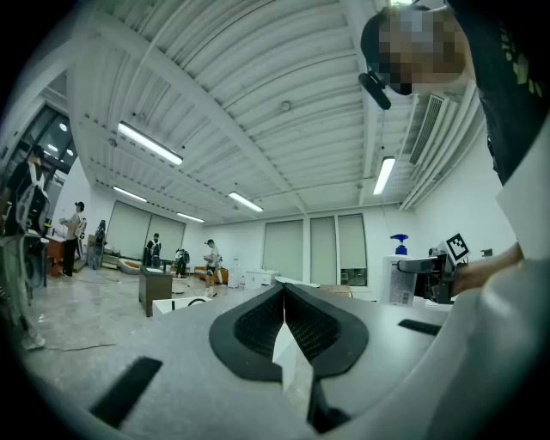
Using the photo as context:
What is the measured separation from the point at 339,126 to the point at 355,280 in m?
3.76

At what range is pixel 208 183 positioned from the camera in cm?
297.1

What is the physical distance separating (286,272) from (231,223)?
320.7cm

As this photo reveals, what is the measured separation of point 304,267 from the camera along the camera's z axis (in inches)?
152.58

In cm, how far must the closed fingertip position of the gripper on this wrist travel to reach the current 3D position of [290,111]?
187.5

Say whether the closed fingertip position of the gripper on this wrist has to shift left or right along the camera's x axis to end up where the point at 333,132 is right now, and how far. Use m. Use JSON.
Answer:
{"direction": "right", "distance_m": 0.784}

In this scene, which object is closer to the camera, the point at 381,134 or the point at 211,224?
the point at 381,134

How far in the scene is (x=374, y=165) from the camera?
6.736ft

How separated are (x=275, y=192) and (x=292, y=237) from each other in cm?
175.5

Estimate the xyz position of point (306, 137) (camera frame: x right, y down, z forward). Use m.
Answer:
(0.409, -1.243, 1.711)

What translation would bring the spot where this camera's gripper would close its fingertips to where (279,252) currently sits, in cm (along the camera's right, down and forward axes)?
(2.4, 104.5, 429.3)

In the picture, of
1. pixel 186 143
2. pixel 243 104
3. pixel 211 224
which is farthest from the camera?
pixel 211 224

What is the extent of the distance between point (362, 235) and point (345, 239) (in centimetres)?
50.0

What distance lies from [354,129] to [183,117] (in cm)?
241.1

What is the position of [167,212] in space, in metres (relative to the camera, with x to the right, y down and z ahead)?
(-5.011, -0.354, 4.764)

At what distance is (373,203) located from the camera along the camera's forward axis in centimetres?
321.4

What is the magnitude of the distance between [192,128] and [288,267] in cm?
427.1

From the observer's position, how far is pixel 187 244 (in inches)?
206.69

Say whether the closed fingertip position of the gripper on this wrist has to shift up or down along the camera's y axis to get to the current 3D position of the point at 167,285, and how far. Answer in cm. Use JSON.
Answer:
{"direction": "down", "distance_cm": 106.6}

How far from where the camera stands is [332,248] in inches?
148.34

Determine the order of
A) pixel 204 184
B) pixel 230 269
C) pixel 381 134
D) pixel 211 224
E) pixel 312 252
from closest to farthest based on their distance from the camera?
pixel 381 134 < pixel 204 184 < pixel 312 252 < pixel 230 269 < pixel 211 224

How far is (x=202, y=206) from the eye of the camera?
450.8cm

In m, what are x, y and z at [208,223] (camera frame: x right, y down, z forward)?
(-3.518, 0.123, 6.014)

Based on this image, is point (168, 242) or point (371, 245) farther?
point (168, 242)

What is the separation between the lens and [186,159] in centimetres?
210.7

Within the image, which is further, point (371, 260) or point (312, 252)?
point (312, 252)

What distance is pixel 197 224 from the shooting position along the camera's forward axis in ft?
18.94
